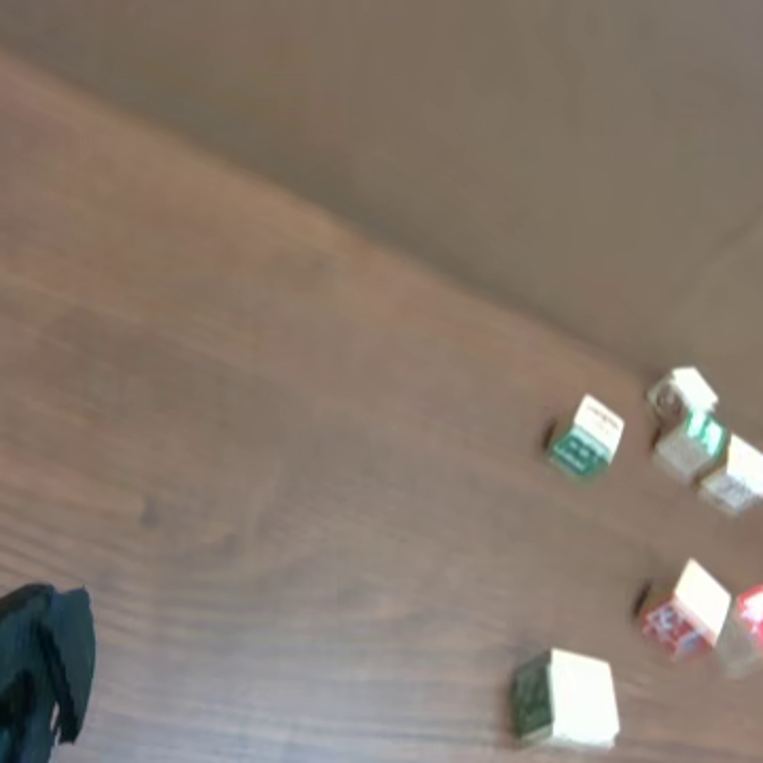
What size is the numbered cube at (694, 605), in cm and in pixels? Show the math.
Physical size ≈ 4.4 cm
Edge pixels: (657, 643), (717, 583)
Size in the image = √((717 - 657)² + (643 - 583)²) = 85 px
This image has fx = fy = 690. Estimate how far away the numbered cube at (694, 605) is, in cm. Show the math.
Depth = focal length · physical size / size in the image = 690 · 4.4 / 85 = 35.7 cm
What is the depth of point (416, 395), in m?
0.40
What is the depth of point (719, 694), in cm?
35.5
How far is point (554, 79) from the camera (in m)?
0.40
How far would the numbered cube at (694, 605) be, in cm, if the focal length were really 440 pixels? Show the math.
Depth = focal length · physical size / size in the image = 440 · 4.4 / 85 = 22.8 cm
